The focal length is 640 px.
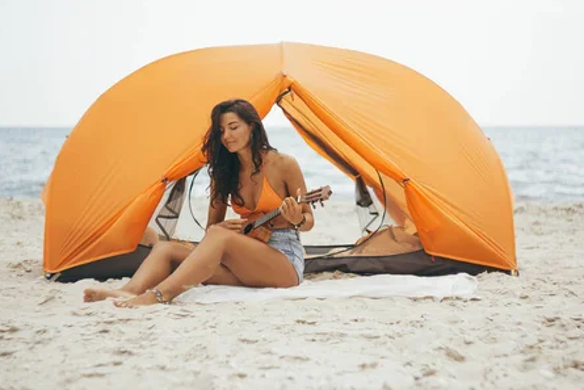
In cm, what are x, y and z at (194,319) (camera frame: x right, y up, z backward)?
(-50, -65, -333)

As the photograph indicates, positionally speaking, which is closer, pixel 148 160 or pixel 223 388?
pixel 223 388

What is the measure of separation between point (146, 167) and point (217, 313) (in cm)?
132

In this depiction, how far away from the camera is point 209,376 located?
2.48m

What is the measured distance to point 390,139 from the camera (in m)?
4.43

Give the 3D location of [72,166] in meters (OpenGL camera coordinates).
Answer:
(-1.57, 0.21, -4.63)

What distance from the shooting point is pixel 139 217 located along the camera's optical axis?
14.0 ft

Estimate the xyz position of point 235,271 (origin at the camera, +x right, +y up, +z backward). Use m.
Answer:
(-0.35, -0.47, -3.97)

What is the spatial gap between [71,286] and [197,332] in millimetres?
1551

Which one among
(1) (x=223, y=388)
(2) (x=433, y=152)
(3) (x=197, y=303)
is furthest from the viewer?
(2) (x=433, y=152)

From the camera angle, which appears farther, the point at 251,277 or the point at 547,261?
the point at 547,261

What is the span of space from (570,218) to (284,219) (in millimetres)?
6282

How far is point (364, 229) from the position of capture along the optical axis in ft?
17.7

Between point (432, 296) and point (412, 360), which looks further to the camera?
point (432, 296)

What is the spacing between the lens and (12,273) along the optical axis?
15.7 feet

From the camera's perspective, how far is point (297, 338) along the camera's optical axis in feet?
9.88

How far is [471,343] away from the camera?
2.90 metres

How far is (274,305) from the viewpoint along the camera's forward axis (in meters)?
3.66

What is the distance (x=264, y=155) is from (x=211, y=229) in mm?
605

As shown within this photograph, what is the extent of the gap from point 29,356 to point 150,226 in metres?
2.25

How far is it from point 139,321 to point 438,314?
1582 mm

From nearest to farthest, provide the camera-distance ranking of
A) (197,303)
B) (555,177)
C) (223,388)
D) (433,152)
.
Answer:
(223,388) < (197,303) < (433,152) < (555,177)

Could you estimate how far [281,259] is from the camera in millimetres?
3972
